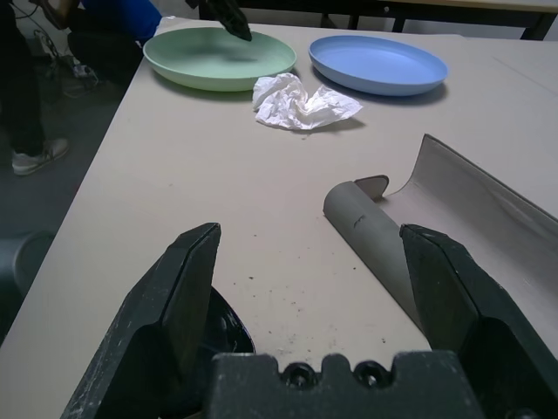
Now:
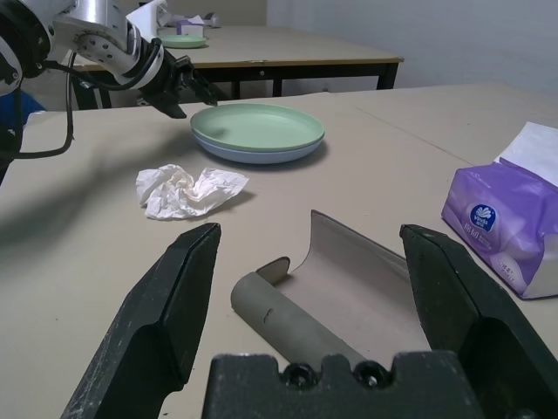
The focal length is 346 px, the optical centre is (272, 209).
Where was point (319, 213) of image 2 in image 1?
[433, 138]
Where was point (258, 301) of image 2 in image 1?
[352, 207]
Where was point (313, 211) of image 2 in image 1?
[426, 135]
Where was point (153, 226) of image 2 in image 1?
[260, 131]
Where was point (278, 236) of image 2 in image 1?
[379, 163]
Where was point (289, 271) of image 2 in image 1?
[385, 195]
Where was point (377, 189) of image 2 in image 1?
[496, 141]
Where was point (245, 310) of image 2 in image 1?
[336, 213]
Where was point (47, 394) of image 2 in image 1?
[163, 237]
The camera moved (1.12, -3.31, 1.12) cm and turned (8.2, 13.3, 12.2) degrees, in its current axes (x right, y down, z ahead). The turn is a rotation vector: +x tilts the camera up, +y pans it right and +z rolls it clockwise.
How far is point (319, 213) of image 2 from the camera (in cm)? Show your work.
In image 1: (433, 138)
Lens distortion: small
Corrected for the turn = (433, 138) rotated by (-8.2, -13.3, -12.2) degrees = (330, 170)
Disparity in y = 170 - 213 = -43 px
Pixels from centre = 170 - 209 = -39 px
Depth = (focal length * move down - pixels from centre * move ahead) / disparity = (346 * (-3.31) - (-39) * 1.12) / (-43) = (-1145.26 - (-43.68)) / (-43) = -1101.58 / (-43) = 25.6 cm
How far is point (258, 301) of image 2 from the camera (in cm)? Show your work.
In image 1: (352, 207)
Lens distortion: small
Corrected for the turn = (352, 207) rotated by (-8.2, -13.3, -12.2) degrees = (274, 248)
Disparity in y = 248 - 301 = -53 px
Pixels from centre = 248 - 209 = 39 px
Depth = (focal length * move down - pixels from centre * move ahead) / disparity = (346 * (-3.31) - 39 * 1.12) / (-53) = (-1145.26 - 43.68) / (-53) = -1188.94 / (-53) = 22.4 cm
